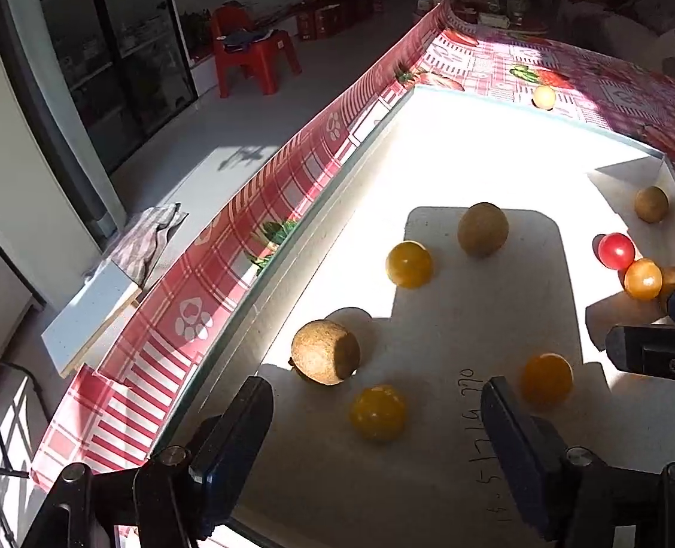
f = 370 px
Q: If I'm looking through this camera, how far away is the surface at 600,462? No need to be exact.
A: Approximately 6 cm.
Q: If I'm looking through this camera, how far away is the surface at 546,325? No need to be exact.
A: Approximately 15 cm.
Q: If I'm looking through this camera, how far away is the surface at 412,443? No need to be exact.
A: Approximately 12 cm.
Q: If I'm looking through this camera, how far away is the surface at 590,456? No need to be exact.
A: Approximately 6 cm.
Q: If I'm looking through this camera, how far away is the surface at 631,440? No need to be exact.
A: Approximately 10 cm.
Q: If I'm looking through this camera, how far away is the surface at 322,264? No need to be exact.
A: Approximately 18 cm.
